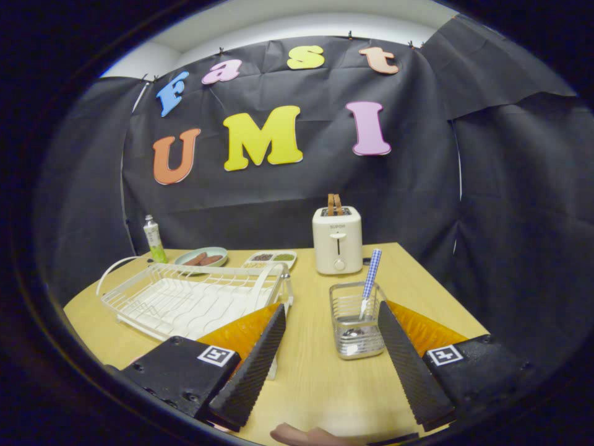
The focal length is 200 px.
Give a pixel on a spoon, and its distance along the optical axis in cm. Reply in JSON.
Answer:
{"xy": [370, 282], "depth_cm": 27.0}

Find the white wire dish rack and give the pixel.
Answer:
[192,297]

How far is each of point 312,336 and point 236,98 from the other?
1049mm

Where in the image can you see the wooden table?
(316, 378)

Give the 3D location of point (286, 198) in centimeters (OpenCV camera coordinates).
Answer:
(-4.3, -11.2, 79.6)

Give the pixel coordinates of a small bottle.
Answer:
(153, 238)

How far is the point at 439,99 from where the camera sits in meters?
0.597

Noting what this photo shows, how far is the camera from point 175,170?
81.9 centimetres

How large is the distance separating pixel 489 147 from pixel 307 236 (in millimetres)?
870

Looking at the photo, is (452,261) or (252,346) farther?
(452,261)

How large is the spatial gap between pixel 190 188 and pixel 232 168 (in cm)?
24.1

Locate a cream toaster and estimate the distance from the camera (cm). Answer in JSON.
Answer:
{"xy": [336, 240], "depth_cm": 48.1}

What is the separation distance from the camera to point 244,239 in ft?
2.775

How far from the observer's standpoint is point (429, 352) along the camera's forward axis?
0.055 m

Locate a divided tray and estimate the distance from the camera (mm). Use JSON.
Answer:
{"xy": [271, 256], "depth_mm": 680}

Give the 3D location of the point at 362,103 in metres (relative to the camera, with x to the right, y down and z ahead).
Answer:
(0.253, -0.599, 0.680)

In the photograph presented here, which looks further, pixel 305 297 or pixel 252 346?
pixel 305 297

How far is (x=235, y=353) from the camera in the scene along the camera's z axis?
2.79 inches

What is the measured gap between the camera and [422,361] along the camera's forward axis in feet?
0.174

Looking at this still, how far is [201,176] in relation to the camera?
81.5 cm

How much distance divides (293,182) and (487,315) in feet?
3.407

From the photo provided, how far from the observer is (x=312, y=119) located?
0.726 meters
